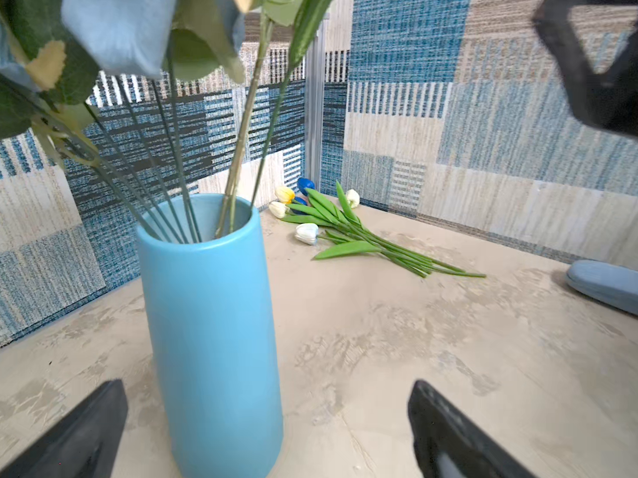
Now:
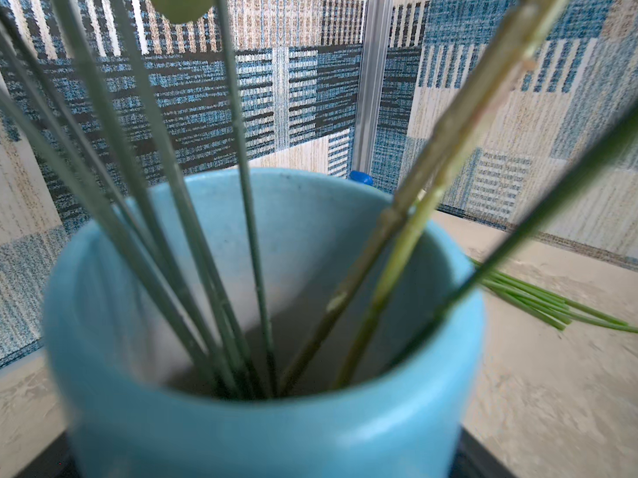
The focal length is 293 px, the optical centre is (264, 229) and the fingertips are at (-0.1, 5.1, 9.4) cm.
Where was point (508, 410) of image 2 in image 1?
[376, 321]
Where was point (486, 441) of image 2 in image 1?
[359, 337]
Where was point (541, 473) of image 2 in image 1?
[385, 349]
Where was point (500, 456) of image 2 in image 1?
[365, 343]
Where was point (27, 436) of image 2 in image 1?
[72, 357]
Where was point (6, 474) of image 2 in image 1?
[63, 376]
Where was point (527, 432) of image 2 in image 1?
[384, 331]
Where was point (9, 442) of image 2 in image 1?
[60, 361]
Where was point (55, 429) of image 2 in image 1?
[91, 352]
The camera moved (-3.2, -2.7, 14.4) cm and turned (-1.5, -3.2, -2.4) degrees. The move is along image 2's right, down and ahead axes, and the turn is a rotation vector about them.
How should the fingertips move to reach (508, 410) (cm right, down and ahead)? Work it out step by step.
In image 1: (376, 321)
Lens distortion: small
Corrected for the turn = (376, 321) rotated by (1.5, 3.2, 2.4) degrees = (390, 320)
Shift in x = 390 - 508 = -118 px
Pixels from centre = 390 - 264 = 126 px
Depth = (focal length * move right - pixels from centre * move ahead) / shift = (293 * (-3.2) - 126 * 14.4) / (-118) = (-937.6 - 1814.4) / (-118) = -2752 / (-118) = 23.3 cm
Right of the camera: about 19.5 cm
Down from the camera: about 13.5 cm
Offset = (right, down, depth) - fingertips = (19.5, 13.5, 23.3) - (-0.1, 5.1, 9.4) = (19.6, 8.4, 13.9) cm
Between the fingers? no
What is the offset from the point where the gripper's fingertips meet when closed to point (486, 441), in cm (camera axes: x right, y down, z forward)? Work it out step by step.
In image 1: (359, 337)
Lens distortion: small
Corrected for the turn = (359, 337) rotated by (1.5, 3.2, 2.4) degrees = (372, 335)
Shift in x = 372 - 486 = -114 px
Pixels from centre = 372 - 264 = 108 px
Depth = (focal length * move right - pixels from centre * move ahead) / shift = (293 * (-3.2) - 108 * 14.4) / (-114) = (-937.6 - 1555.2) / (-114) = -2492.8 / (-114) = 21.9 cm
Right of the camera: about 16.7 cm
Down from the camera: about 14.8 cm
Offset = (right, down, depth) - fingertips = (16.7, 14.8, 21.9) - (-0.1, 5.1, 9.4) = (16.8, 9.7, 12.5) cm
Between the fingers? no
